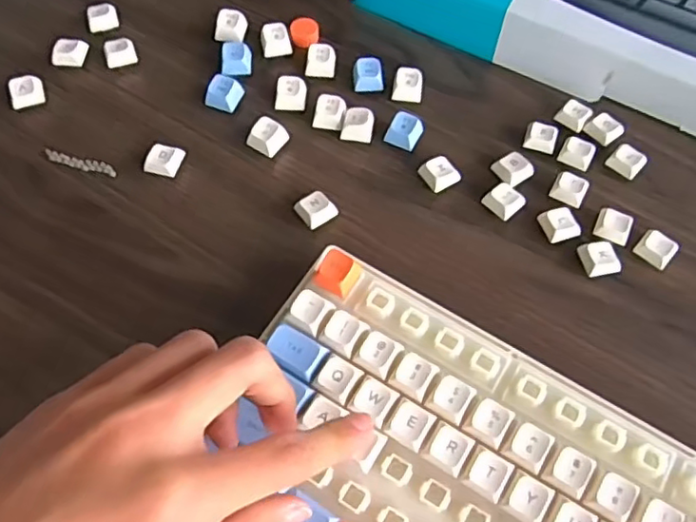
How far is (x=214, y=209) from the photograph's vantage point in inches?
13.91

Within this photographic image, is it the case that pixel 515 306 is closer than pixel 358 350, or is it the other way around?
pixel 358 350

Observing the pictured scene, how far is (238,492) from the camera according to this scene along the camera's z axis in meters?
0.196

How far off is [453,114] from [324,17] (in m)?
0.125

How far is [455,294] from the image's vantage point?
0.325m

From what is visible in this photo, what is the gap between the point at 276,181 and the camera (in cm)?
36.3

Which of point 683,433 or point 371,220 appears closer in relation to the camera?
point 683,433

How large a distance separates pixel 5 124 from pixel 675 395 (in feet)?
1.343

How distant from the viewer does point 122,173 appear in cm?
36.2

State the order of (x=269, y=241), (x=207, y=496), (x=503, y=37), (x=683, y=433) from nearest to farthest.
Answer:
(x=207, y=496)
(x=683, y=433)
(x=269, y=241)
(x=503, y=37)

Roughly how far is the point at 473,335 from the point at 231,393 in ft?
0.409

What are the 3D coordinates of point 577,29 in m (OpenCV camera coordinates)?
(0.139, -0.141, 0.362)

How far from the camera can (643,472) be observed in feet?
0.842

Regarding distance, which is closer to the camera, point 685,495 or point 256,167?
point 685,495

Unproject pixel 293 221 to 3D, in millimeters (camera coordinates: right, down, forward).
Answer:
(-31, -23, 349)

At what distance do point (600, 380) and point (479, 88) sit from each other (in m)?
0.199

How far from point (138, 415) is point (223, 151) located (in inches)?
8.45

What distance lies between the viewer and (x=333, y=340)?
0.276 m

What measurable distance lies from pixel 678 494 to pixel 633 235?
142 millimetres

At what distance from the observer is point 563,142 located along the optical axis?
14.29 inches

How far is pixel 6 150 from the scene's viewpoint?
36.6 centimetres

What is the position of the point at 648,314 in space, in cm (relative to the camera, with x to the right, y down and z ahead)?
(16.0, 2.8, 31.7)

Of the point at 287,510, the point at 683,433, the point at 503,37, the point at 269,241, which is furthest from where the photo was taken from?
the point at 503,37
